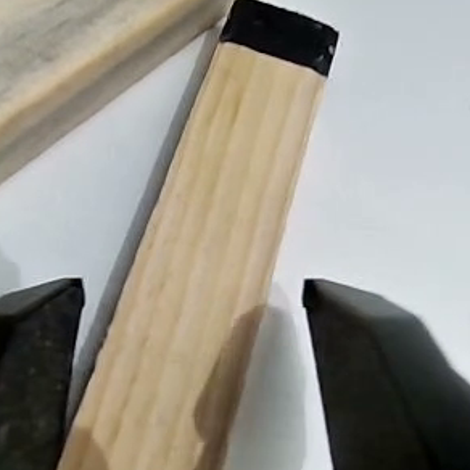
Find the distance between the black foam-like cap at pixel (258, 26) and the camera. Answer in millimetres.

125 millimetres

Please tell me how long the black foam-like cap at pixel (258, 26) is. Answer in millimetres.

28 millimetres

